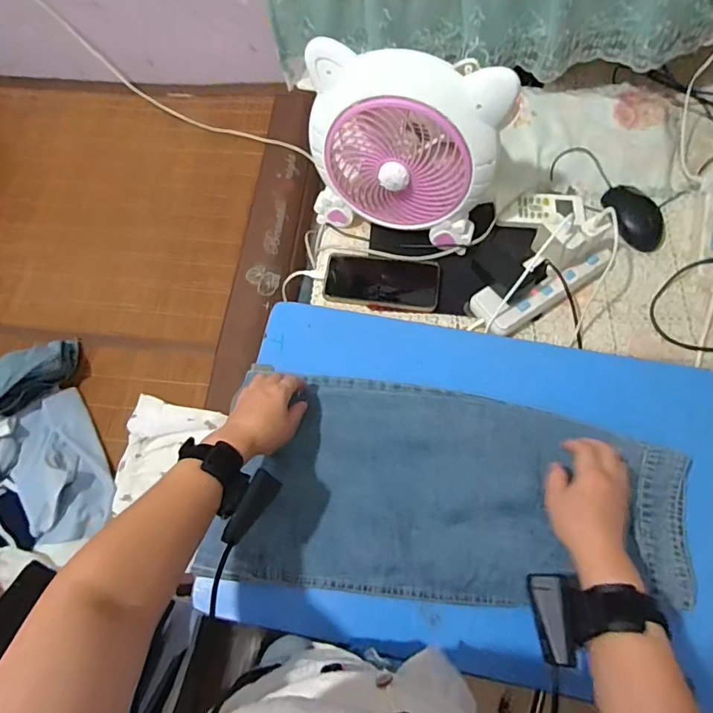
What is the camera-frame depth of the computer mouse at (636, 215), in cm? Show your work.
Opposite edges: (616, 185), (656, 250)
Physical size across the view: about 11.2 cm
Size in pixels = sqrt((656 - 616)^2 + (250 - 185)^2) = 76 px
Focal length: about 490 px
Depth = focal length * physical size / size in pixels = 490 * 11.2 / 76 = 72.2 cm
